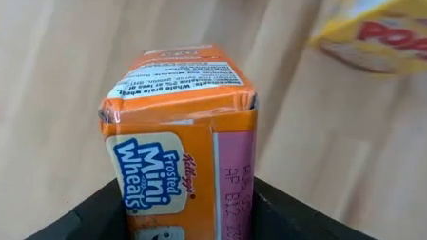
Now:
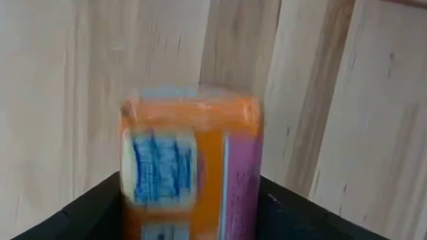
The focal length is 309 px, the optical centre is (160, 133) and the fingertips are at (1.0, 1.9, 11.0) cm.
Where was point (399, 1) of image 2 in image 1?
[330, 55]
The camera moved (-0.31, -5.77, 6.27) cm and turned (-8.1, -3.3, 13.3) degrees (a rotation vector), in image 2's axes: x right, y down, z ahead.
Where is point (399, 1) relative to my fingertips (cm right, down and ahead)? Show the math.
In image 1: (330, 55)
Lens distortion: small
Corrected for the turn = (330, 55) rotated by (8.1, 3.3, -13.3) degrees = (334, -40)
Disparity in x = 334 - 399 = -65 px
Pixels from centre = 334 - 160 = 174 px
Depth = (focal length * move right - pixels from centre * move ahead) / disparity = (309 * (-0.31) - 174 * 6.27) / (-65) = (-95.79 - 1090.98) / (-65) = -1186.77 / (-65) = 18.3 cm
Right of the camera ~ 14.4 cm
Down from the camera ~ -7.9 cm
Offset = (right, down, depth) - fingertips = (14.4, -7.9, 18.3) - (1.0, 1.9, 11.0) = (13.4, -9.8, 7.3) cm
Would the fingertips close on that exact spot? no
